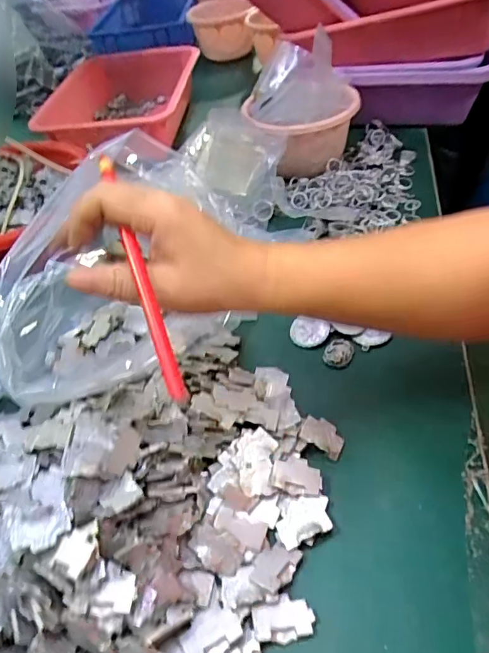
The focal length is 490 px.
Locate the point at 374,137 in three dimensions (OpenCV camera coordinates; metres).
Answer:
(0.173, -0.252, 0.654)

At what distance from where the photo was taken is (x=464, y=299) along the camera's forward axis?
11.99 inches

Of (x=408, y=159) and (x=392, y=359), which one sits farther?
(x=408, y=159)

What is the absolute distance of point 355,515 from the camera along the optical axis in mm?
345

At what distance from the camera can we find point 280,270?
29.5 cm

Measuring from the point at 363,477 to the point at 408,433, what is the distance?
0.05 meters

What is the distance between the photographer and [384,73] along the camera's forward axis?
0.61 metres

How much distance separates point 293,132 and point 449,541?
441mm

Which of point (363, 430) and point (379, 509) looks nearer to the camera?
point (379, 509)

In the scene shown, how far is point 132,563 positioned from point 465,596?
20.6cm

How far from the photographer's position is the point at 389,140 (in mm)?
636

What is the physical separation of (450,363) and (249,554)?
9.08 inches

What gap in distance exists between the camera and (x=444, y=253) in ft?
0.97

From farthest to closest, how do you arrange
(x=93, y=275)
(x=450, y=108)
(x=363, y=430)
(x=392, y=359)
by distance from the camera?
(x=450, y=108) > (x=392, y=359) > (x=363, y=430) > (x=93, y=275)

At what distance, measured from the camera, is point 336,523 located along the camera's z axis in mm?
341

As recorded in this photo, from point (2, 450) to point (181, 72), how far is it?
781 millimetres

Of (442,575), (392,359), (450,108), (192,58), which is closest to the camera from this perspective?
(442,575)

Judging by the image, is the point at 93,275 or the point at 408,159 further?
the point at 408,159

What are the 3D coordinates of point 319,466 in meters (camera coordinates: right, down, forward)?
(0.056, 0.106, 0.373)

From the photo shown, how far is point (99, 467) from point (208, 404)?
0.09 meters

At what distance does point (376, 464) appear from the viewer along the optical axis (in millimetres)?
374

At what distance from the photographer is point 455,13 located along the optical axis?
535 millimetres

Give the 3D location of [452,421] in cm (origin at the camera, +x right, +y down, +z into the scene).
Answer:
(16.2, 7.5, 38.6)
